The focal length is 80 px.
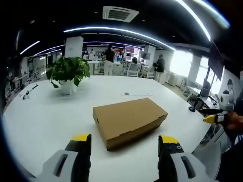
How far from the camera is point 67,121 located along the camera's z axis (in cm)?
30.7

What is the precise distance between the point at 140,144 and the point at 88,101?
0.399m

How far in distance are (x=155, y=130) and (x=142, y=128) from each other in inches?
5.32

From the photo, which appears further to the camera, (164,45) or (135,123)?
(164,45)

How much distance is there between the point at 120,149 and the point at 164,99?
0.587 metres

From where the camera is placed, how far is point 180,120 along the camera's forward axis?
437 millimetres

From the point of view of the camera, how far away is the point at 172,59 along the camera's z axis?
408.1cm

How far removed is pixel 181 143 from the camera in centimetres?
27.7

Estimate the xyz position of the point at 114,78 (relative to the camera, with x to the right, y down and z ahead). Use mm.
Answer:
(-132, -256, 987)

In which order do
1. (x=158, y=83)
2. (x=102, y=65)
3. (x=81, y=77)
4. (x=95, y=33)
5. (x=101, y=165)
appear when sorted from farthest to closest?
(x=95, y=33) → (x=102, y=65) → (x=158, y=83) → (x=81, y=77) → (x=101, y=165)

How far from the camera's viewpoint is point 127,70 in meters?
2.672

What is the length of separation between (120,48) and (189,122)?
680.2 centimetres

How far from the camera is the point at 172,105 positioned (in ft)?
1.976

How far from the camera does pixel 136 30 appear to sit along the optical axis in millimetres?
2912

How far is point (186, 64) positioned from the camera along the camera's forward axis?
321.1 cm

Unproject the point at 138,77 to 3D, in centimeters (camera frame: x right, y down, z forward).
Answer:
(21.3, -33.0, 121.9)

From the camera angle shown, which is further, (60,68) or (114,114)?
(60,68)
